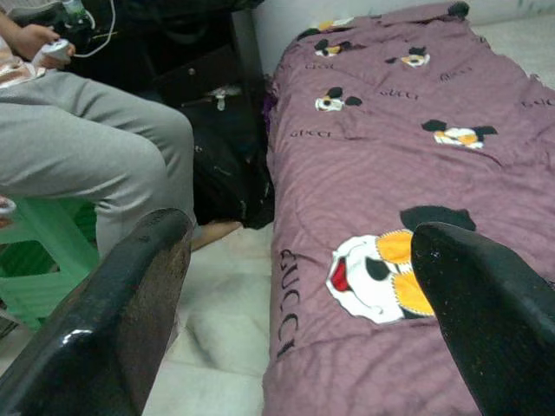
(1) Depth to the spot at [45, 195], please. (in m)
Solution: 0.674 m.
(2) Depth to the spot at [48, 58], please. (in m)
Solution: 0.792 m.
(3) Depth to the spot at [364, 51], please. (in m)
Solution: 1.155 m.
